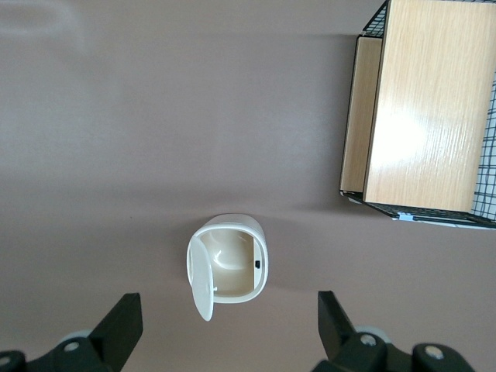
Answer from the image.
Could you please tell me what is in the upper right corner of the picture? It is a black wire mesh rack or basket with light wood-coloured panels.
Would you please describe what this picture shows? A small white container with its lid open sits on a plain greyish-brown surface, with a wood-panelled black mesh rack at the upper right and black gripper parts along the bottom edge.
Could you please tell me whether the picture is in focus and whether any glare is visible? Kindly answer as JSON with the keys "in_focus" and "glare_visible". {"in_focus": true, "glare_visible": true}
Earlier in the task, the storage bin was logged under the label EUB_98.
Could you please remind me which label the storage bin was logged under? EUB_98
Along the gripper's axis, how far is the lid located at x=200, y=277 ahead of the jaws? about 29.6 cm
